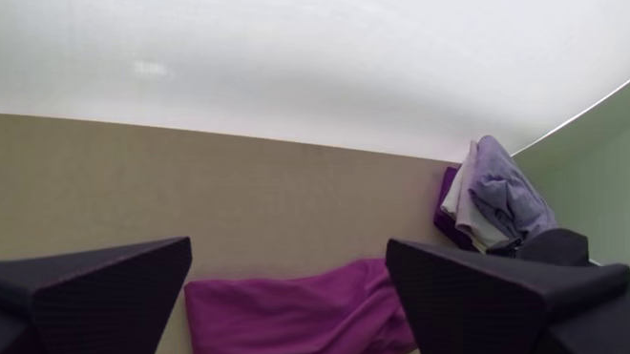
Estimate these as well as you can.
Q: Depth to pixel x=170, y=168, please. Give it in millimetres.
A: About 402 millimetres
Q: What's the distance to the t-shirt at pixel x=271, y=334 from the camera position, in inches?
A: About 13.7 inches
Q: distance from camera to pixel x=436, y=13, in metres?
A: About 0.396 metres
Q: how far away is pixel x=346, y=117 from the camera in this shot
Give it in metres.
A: About 0.580 metres
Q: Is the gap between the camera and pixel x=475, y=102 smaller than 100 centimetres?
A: Yep
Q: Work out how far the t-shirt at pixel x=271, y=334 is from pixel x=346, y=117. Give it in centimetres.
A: About 38.4 centimetres
